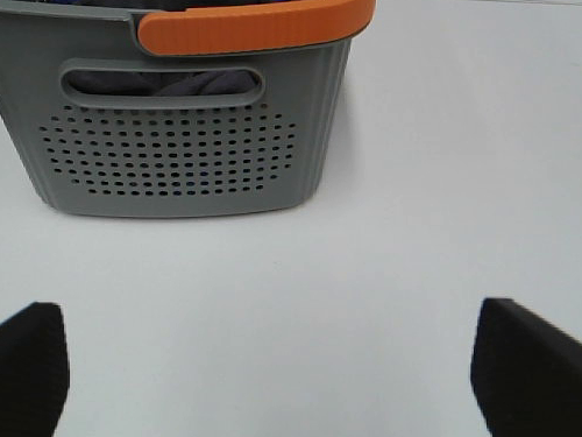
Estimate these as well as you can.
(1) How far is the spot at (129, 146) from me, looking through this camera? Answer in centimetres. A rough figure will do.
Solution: 38 cm
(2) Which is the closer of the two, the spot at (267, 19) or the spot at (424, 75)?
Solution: the spot at (267, 19)
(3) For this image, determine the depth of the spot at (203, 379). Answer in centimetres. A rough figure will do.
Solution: 38 cm
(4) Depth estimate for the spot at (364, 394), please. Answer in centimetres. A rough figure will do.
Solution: 38 cm
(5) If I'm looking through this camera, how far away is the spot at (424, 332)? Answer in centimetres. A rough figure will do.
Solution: 41 cm
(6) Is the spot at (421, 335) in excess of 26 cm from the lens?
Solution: yes
